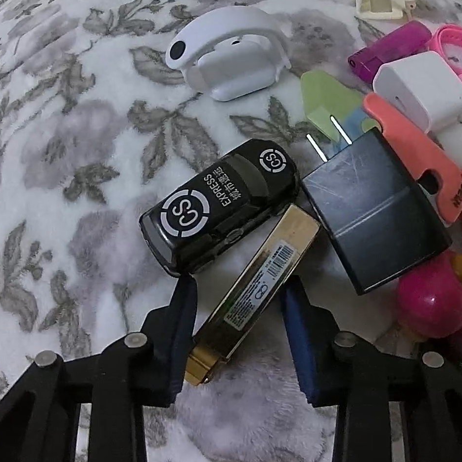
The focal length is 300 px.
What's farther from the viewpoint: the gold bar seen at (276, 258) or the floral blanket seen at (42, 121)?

The floral blanket

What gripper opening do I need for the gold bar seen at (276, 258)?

Approx. 15 millimetres

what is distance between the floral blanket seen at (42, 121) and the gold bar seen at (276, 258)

Approx. 171 millimetres

